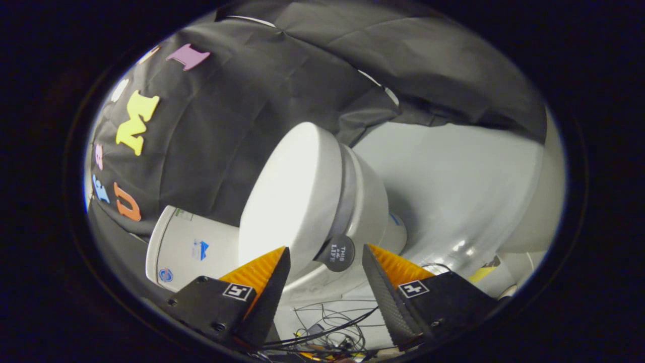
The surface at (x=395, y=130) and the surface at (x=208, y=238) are 964 mm apart.
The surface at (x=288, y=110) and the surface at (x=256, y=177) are 521 mm apart.
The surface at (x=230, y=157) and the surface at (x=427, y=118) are 1071 mm apart.
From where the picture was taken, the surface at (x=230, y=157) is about 808 mm away.
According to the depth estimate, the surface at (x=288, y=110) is 828 mm from the camera.
